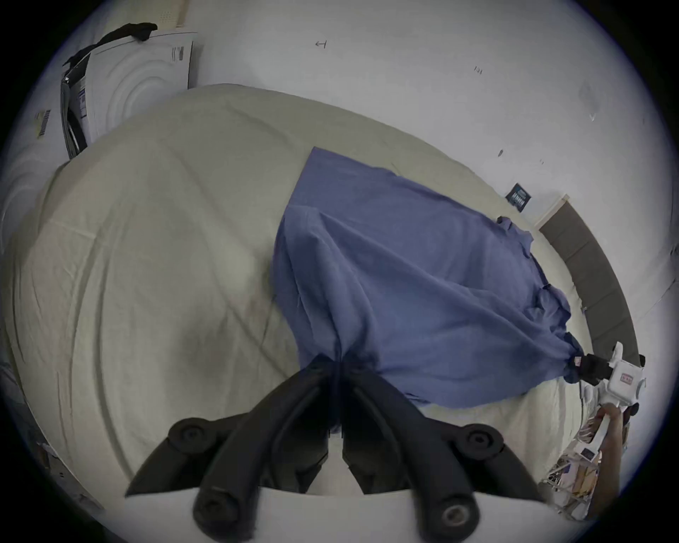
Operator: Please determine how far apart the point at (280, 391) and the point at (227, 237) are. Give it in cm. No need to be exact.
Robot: 14 cm
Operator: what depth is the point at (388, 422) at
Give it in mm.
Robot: 54 mm
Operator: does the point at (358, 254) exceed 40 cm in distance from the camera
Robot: no
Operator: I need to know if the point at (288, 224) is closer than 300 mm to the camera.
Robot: yes
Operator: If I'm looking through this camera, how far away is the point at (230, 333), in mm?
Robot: 120 mm
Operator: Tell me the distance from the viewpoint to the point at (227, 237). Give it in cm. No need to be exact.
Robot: 15 cm
